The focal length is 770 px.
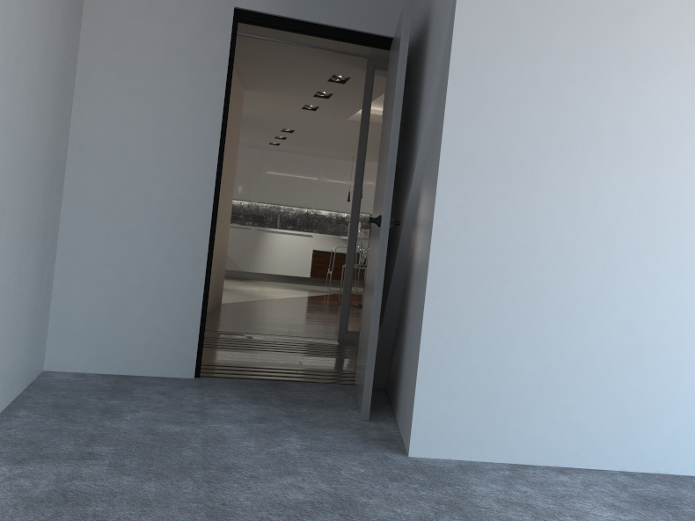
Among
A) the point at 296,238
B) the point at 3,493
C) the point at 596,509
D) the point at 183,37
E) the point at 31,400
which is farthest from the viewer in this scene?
the point at 296,238

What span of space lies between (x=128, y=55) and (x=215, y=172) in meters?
0.77

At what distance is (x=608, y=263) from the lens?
3165 millimetres

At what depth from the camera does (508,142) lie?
10.3ft

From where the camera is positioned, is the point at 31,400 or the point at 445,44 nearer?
the point at 445,44

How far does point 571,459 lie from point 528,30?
1800 mm

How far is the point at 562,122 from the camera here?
124 inches

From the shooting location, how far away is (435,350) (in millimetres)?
3146

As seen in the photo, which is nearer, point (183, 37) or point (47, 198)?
point (47, 198)

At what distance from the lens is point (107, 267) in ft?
14.2

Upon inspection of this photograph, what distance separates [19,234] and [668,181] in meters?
2.70

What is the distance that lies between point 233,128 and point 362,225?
245 centimetres

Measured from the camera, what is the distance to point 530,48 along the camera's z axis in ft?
10.3

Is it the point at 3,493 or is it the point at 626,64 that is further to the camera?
the point at 626,64

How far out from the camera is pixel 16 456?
2764 mm

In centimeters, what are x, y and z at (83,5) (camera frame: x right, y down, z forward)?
(-139, -135, 424)

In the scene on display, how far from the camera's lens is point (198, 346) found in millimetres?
4468

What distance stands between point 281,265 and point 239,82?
21.4ft

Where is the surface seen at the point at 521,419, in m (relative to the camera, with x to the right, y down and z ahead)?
(0.72, 0.66, 3.16)

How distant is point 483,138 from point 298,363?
2627 millimetres

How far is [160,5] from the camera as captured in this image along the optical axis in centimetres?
433

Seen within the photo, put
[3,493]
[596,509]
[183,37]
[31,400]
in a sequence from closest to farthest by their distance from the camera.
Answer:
[3,493], [596,509], [31,400], [183,37]

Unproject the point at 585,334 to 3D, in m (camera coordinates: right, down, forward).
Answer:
(1.00, 0.31, 3.17)
